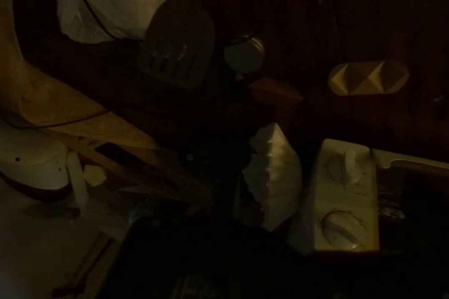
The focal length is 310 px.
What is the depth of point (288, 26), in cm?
29.0
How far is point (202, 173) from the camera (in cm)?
53.6
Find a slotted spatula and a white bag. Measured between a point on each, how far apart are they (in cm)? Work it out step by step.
Slotted spatula: at (177, 45), depth ≈ 31.0 cm
White bag: at (111, 21), depth ≈ 29.5 cm
Gap in the image plane ≈ 6.3 cm
Depth gap = 31.0 - 29.5 = 1.5 cm
Distance = √(gap in the image plane² + depth gap²) = √(6.3² + 1.5²) = 6.5 cm
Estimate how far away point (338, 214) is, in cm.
30.9
